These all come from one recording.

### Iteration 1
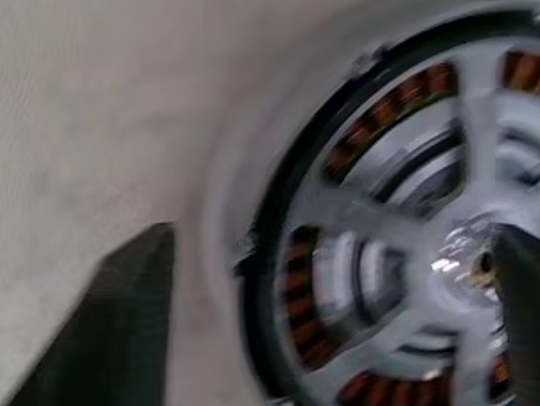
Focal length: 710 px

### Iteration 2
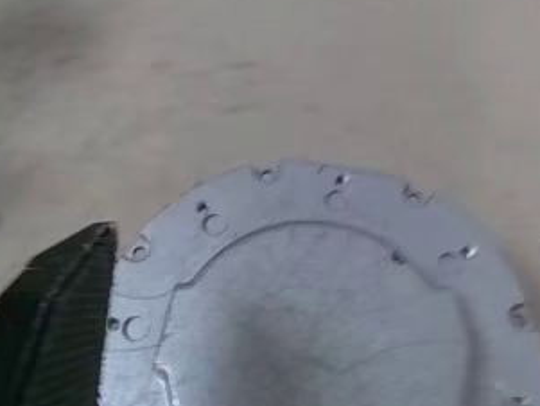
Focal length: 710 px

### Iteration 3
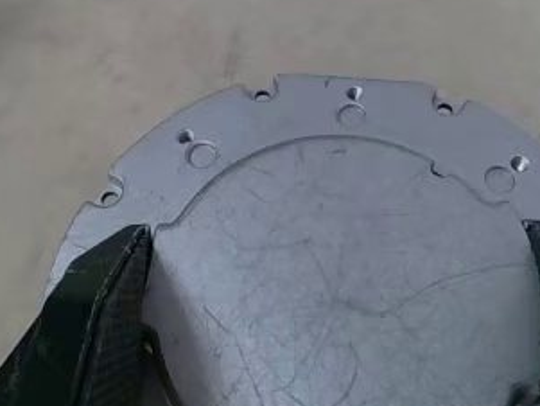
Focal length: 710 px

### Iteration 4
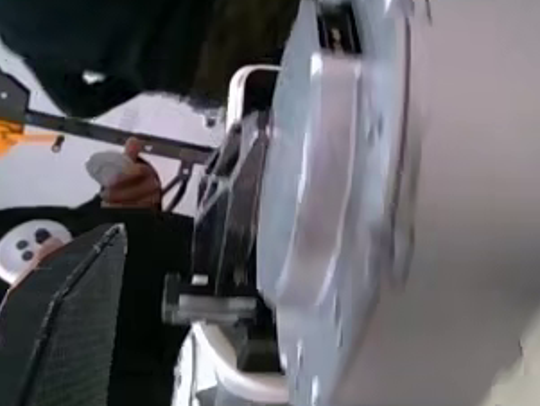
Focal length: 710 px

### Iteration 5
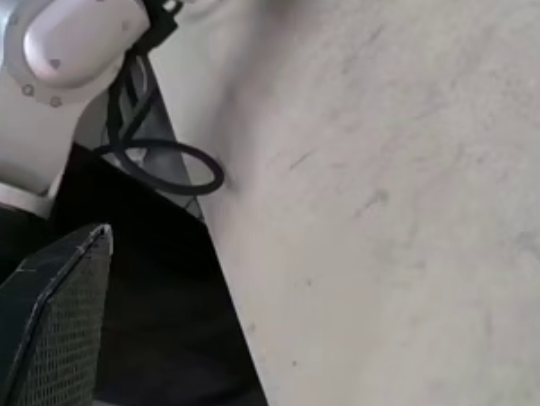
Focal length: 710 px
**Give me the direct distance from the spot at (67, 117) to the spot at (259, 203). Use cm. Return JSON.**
{"value_cm": 9.3}

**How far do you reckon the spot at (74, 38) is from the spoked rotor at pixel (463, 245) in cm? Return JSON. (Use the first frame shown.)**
{"value_cm": 7.8}

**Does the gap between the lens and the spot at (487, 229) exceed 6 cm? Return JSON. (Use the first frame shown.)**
{"value": true}

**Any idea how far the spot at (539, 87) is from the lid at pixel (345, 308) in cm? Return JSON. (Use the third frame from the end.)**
{"value_cm": 9.6}

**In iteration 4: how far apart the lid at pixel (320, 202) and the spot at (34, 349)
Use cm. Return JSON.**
{"value_cm": 3.7}

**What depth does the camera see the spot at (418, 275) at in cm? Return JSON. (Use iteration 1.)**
{"value_cm": 12.3}

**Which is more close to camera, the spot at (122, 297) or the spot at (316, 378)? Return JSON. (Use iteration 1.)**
{"value": "spot at (122, 297)"}

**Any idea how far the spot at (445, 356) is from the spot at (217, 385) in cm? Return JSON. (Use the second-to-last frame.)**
{"value_cm": 17.4}

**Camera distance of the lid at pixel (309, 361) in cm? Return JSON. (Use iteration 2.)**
{"value_cm": 12.7}

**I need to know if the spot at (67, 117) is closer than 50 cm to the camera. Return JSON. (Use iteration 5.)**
{"value": true}

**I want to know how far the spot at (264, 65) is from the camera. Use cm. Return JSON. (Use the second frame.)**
{"value_cm": 25.5}

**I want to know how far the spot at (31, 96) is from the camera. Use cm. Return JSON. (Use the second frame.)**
{"value_cm": 27.4}

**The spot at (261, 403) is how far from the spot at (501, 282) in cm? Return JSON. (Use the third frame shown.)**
{"value_cm": 3.7}

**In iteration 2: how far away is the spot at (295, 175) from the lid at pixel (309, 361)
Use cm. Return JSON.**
{"value_cm": 3.9}

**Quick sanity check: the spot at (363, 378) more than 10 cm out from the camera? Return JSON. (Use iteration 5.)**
{"value": true}

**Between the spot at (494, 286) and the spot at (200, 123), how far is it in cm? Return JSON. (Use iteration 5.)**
{"value_cm": 21.5}

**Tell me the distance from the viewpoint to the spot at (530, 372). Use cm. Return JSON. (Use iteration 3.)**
{"value_cm": 9.3}

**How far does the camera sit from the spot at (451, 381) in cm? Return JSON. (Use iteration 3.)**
{"value_cm": 9.2}

